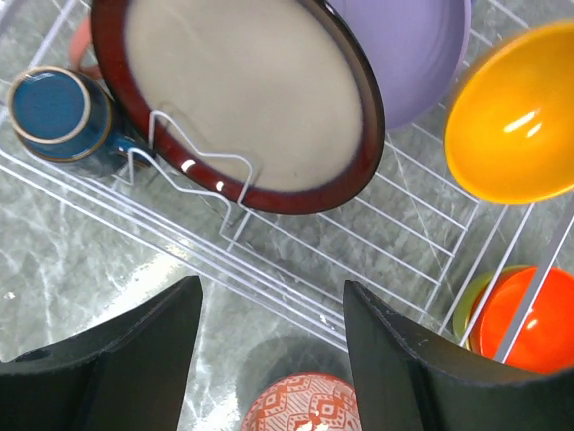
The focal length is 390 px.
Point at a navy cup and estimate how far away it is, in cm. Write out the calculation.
Location: (54, 112)
Edges: (31, 153), (106, 93)
Size in the image = √((106 − 31)² + (153 − 93)²) = 96 px
Real size ≈ 6.2 cm
Distance from the camera = focal length × real size ÷ size in the image = 390 × 6.2 ÷ 96 = 25.2 cm
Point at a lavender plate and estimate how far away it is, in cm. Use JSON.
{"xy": [419, 50], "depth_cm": 25.3}
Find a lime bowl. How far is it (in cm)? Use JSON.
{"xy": [465, 299], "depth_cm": 35.2}
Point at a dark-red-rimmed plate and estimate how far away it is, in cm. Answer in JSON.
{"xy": [249, 95], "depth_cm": 26.1}
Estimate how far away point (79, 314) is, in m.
0.35
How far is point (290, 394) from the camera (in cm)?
36.5
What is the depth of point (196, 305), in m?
0.14
